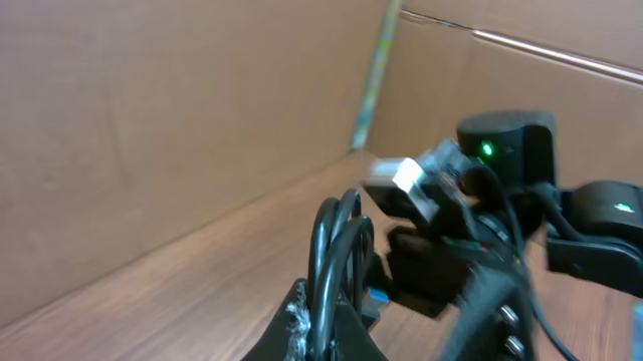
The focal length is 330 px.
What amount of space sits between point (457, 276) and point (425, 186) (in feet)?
0.229

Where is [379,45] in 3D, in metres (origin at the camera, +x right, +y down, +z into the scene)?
(0.163, -0.391, 0.939)

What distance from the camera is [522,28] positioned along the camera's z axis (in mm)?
720

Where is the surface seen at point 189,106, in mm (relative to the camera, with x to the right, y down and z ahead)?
(-236, -132, 577)

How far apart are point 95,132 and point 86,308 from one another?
0.304 m

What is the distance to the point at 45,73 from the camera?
40.5cm

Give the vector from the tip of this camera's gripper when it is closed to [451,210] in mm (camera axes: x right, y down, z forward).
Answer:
(91, -13, 132)

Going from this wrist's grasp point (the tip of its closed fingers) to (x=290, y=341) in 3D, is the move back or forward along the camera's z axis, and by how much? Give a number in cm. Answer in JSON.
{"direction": "back", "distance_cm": 3.4}

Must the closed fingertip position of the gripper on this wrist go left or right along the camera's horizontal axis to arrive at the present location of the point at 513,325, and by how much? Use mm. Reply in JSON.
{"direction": "right", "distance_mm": 112}

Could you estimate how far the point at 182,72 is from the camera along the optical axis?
53.6 centimetres

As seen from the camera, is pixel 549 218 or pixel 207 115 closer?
pixel 549 218

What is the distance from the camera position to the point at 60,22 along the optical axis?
0.393 meters

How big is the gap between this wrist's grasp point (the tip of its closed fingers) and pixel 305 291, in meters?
0.013

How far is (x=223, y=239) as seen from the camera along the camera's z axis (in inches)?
28.38

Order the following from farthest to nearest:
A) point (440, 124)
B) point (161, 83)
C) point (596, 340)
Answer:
point (440, 124) > point (596, 340) > point (161, 83)

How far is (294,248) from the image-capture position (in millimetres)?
729

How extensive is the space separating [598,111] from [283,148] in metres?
0.699

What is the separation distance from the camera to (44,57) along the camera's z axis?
397 mm

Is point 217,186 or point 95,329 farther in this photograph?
point 217,186

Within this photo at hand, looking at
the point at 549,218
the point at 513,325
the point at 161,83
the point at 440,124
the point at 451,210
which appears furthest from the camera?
the point at 440,124

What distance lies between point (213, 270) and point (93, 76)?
1.295 feet

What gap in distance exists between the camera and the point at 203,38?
536mm

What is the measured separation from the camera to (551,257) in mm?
252

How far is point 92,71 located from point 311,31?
43.5 centimetres

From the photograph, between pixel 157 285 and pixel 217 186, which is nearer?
pixel 157 285

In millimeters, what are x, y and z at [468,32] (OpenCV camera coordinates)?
(358, -365, 794)

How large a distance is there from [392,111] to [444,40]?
25.1 cm
